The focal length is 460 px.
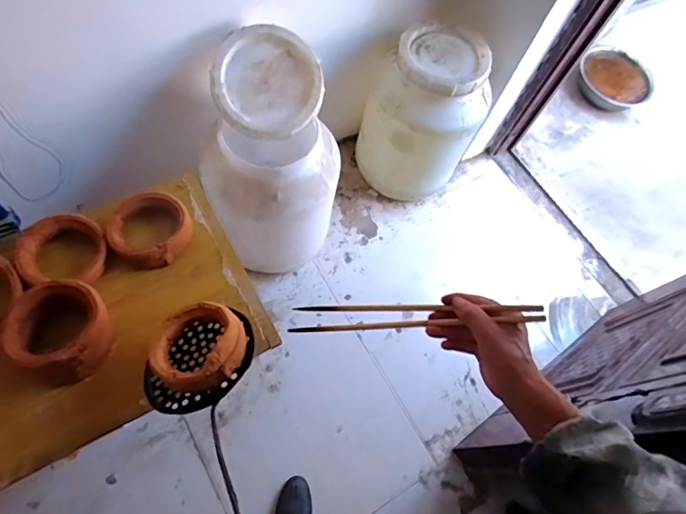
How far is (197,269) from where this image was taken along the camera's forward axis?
1055mm

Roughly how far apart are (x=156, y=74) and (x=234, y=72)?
21.25 inches

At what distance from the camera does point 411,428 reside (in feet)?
4.865

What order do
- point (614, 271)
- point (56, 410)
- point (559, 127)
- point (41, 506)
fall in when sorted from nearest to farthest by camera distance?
point (56, 410), point (41, 506), point (614, 271), point (559, 127)

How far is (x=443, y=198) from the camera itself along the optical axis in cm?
177.8

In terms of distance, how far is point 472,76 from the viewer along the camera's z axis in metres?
1.272

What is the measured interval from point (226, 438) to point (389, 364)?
1.857 ft

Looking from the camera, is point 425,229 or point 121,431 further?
point 425,229

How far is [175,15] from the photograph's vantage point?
4.770ft

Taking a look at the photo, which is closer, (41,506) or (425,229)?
(41,506)

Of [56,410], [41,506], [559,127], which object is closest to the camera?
[56,410]

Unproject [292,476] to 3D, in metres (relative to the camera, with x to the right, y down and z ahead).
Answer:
(-0.154, 0.674, 1.407)

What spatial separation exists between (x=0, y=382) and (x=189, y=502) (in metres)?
0.667

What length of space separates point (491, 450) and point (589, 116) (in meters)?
1.440

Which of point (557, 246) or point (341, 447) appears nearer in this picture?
point (341, 447)

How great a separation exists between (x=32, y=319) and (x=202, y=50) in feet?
3.409

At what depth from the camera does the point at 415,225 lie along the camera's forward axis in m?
1.748

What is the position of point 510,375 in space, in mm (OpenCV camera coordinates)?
(181, 129, 494)

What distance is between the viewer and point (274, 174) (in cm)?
117.1

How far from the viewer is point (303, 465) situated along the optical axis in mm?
1442

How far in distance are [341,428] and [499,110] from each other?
4.044 ft

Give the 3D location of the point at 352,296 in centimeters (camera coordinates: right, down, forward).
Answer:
(3.4, 14.1, 164.0)

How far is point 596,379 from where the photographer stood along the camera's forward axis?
110.2 centimetres
